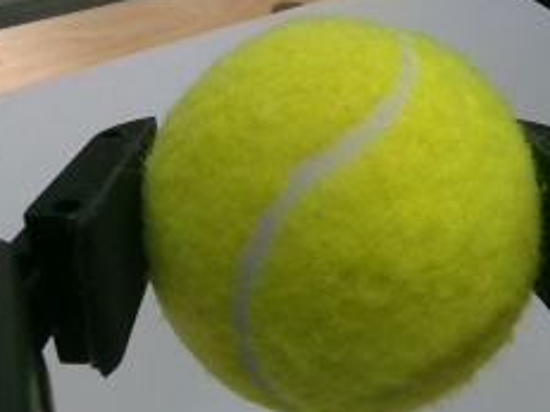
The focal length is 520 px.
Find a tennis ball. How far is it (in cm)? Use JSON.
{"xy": [341, 194], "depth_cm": 7.2}
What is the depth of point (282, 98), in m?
0.077
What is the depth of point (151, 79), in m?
0.370
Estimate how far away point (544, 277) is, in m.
0.099
